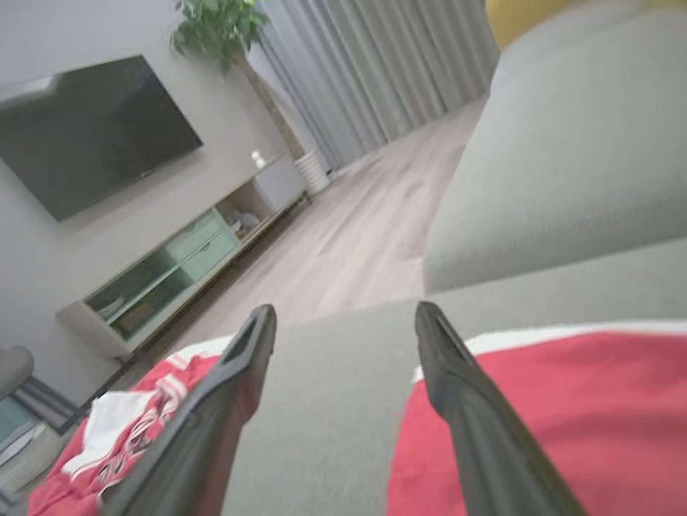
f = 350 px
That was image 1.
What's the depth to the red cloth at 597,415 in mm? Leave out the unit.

123

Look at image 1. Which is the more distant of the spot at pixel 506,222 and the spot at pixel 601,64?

spot at pixel 601,64

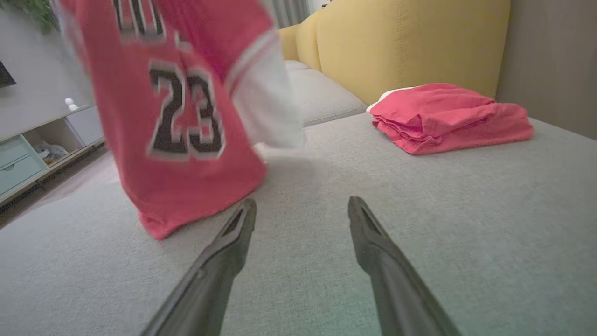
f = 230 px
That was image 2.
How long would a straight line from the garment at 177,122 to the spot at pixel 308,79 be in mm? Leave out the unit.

969

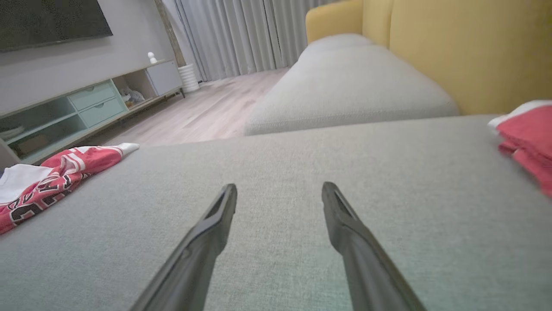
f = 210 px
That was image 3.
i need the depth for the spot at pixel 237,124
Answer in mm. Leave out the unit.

1638

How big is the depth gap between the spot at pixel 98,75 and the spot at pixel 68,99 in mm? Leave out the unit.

533

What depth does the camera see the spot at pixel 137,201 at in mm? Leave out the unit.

287

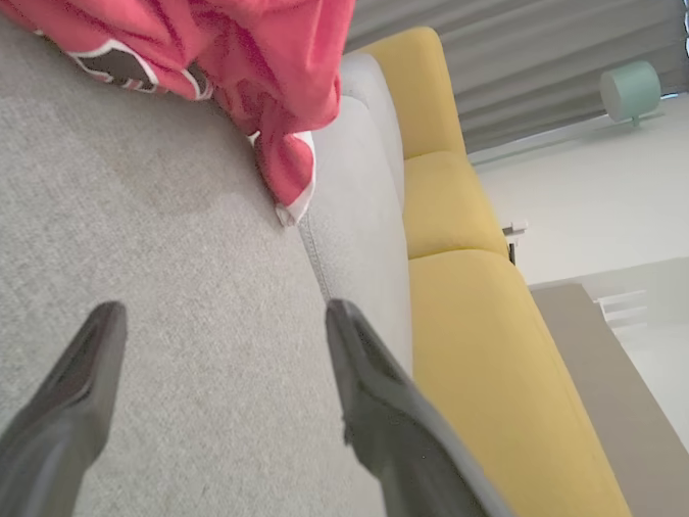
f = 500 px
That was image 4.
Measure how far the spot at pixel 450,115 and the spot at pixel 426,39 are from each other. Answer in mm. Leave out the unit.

418

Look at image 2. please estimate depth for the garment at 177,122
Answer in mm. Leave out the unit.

215

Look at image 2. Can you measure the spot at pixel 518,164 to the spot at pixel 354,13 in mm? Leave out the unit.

741

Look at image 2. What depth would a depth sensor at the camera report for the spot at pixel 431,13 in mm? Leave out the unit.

503

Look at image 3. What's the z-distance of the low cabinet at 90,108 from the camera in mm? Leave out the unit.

1790

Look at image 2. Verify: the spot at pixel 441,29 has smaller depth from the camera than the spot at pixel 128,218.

No.

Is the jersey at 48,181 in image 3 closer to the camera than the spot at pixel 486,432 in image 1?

No.

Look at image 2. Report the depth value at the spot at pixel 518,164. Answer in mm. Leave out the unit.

237

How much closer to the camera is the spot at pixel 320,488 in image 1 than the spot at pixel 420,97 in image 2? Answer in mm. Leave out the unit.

117

